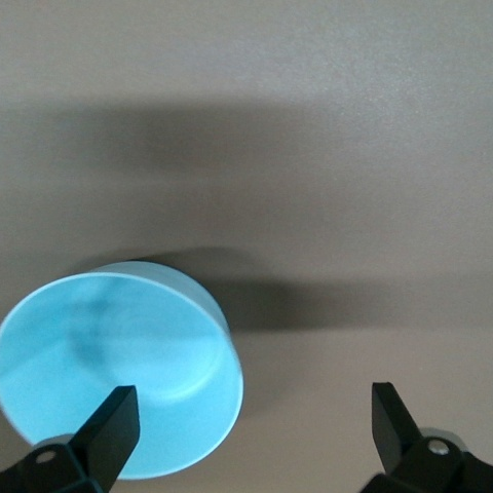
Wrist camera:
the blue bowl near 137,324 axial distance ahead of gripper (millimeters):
68
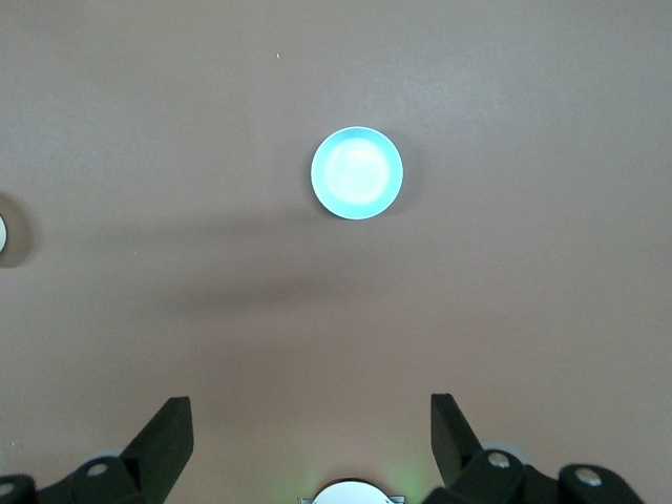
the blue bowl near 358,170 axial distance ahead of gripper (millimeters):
412
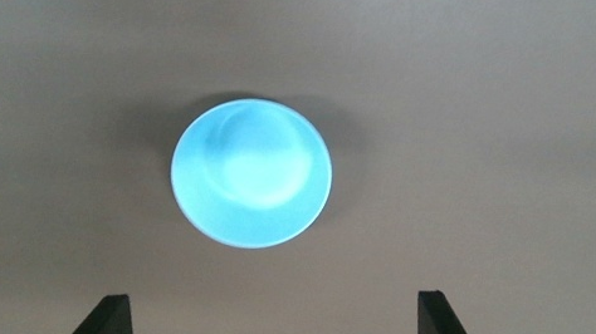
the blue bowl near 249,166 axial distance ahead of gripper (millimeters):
241
